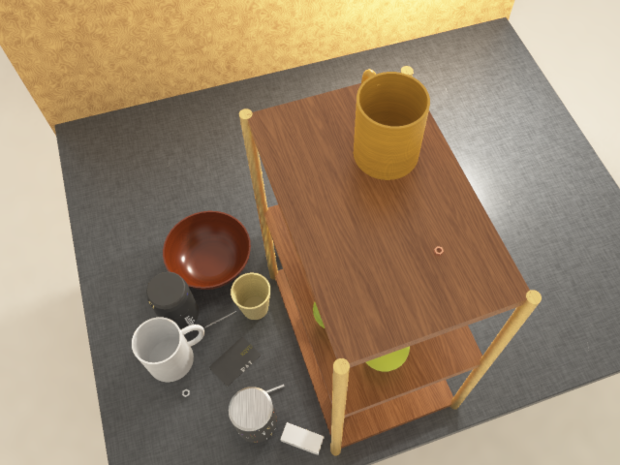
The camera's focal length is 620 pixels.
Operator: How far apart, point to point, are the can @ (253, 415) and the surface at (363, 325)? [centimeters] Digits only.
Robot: 43.3
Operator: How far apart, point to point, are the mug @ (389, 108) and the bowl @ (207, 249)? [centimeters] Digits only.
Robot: 64.4
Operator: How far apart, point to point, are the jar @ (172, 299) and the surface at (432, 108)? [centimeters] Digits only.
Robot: 77.7
